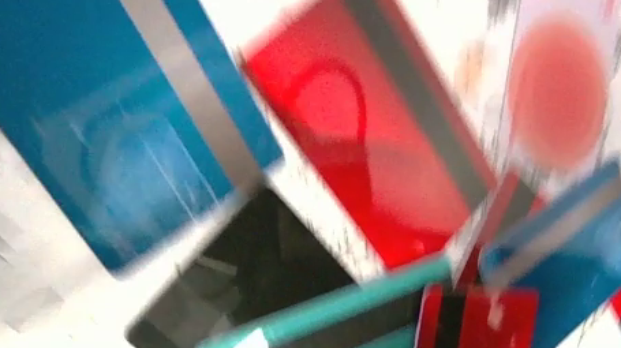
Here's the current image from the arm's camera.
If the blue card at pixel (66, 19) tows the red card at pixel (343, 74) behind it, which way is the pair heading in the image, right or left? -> Left.
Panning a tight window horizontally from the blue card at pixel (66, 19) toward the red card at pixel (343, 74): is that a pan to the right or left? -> Right.
